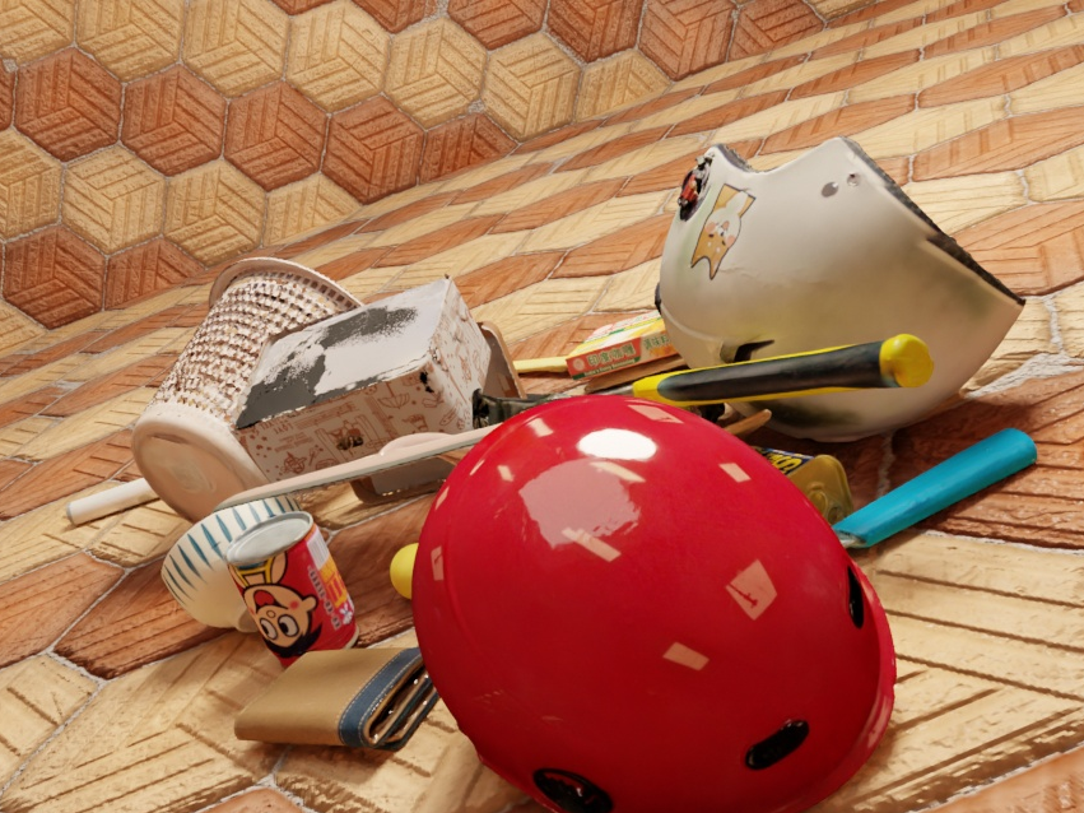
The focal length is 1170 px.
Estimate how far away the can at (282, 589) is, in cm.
80.6
